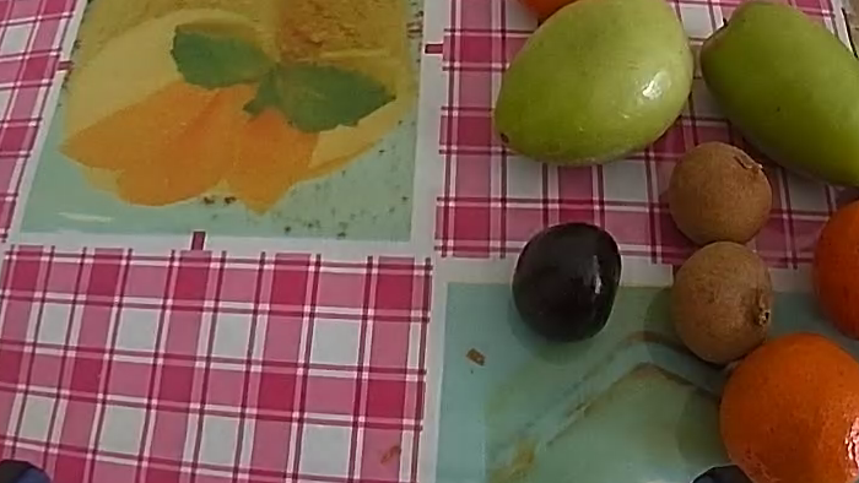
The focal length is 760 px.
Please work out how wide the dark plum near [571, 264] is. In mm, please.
roughly 23 mm
